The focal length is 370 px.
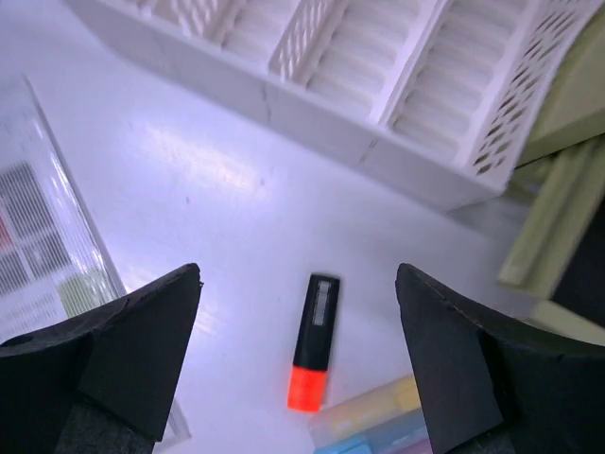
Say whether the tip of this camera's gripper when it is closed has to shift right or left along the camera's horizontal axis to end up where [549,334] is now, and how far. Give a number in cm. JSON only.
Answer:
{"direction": "right", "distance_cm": 5.7}

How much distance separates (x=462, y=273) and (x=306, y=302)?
0.132 metres

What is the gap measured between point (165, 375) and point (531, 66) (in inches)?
11.45

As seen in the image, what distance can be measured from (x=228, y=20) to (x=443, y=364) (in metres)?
0.308

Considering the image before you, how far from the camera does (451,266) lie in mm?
308

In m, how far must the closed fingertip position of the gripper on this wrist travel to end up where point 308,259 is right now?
0.157

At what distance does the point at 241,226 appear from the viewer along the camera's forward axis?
0.306 metres

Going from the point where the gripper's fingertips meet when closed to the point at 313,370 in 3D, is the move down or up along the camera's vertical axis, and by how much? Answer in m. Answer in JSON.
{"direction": "down", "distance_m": 0.093}

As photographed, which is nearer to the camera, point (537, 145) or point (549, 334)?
point (549, 334)

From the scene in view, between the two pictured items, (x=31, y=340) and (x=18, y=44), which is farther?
(x=18, y=44)

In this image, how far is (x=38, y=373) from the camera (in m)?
0.061

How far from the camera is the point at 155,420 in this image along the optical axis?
0.106m

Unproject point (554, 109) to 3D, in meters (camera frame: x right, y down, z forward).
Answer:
(0.142, -0.067, 0.213)

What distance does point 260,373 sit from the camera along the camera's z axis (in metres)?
0.298

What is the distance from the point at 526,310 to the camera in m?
0.307

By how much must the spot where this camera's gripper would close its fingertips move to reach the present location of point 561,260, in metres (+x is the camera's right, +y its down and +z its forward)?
(0.127, -0.001, 0.029)

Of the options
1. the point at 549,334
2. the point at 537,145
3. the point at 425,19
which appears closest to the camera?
the point at 549,334

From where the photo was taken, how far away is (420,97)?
0.969 feet

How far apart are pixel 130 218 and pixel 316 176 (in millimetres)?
156

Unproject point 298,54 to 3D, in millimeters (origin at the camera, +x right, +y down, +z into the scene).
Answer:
(-9, -132, 287)

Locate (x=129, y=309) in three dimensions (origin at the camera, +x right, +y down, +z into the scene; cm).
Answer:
(-4.6, 2.2, 9.5)

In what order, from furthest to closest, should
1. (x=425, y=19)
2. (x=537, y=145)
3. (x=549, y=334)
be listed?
(x=425, y=19)
(x=537, y=145)
(x=549, y=334)

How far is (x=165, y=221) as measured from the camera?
30.4 centimetres

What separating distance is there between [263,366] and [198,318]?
65mm

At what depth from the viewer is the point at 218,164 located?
31.0 cm

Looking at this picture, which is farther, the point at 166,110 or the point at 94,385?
the point at 166,110
